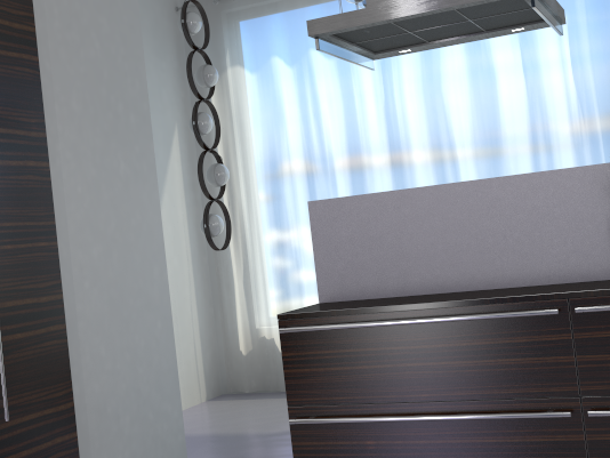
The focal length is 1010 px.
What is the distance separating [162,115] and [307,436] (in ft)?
13.5

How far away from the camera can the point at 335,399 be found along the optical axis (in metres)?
3.92

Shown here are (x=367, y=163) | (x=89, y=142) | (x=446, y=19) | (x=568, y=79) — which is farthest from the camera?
(x=367, y=163)

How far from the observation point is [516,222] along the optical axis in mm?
4126

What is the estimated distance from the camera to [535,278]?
4104 millimetres

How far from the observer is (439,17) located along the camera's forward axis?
4501 mm

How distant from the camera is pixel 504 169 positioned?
7.10 m

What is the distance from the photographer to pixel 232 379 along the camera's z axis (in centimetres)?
792

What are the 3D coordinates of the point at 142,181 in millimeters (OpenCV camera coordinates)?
(-892, -263, 5496)

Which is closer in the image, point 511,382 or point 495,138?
point 511,382

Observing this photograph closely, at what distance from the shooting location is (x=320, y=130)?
7573mm

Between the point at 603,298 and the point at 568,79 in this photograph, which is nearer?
the point at 603,298

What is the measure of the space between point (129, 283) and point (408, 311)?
76.8 inches

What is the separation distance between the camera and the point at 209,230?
6.60 metres

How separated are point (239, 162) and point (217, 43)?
94cm

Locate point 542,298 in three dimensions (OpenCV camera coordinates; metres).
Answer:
(0.82, 0.24, 3.63)

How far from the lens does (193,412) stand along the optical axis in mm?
7218

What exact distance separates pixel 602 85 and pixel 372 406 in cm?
378

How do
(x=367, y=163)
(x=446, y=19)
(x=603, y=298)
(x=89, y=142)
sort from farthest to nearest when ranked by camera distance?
(x=367, y=163)
(x=89, y=142)
(x=446, y=19)
(x=603, y=298)

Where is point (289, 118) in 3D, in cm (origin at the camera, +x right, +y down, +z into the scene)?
(-12, -84, 765)

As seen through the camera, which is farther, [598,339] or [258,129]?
[258,129]

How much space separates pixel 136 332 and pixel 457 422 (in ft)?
6.87

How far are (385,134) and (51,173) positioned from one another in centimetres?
319
